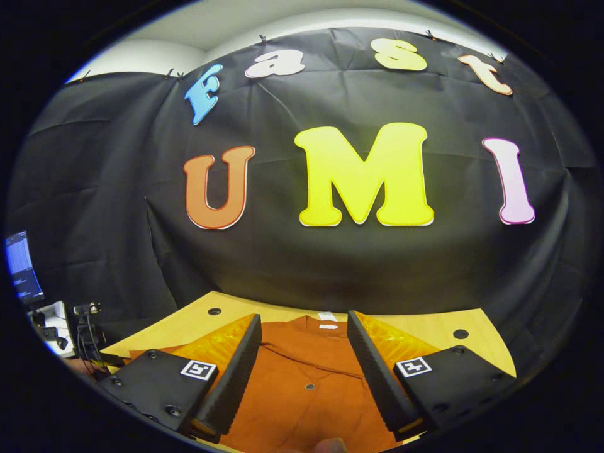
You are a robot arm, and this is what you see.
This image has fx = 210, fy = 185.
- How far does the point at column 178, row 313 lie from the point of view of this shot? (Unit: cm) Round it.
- 60 centimetres
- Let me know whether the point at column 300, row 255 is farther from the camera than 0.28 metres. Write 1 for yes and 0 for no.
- 1
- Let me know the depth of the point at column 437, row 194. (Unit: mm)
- 438 millimetres
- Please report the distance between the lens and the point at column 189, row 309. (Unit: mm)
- 639 millimetres
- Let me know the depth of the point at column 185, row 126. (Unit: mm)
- 674 millimetres
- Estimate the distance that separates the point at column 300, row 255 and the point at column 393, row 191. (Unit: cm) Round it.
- 33 centimetres
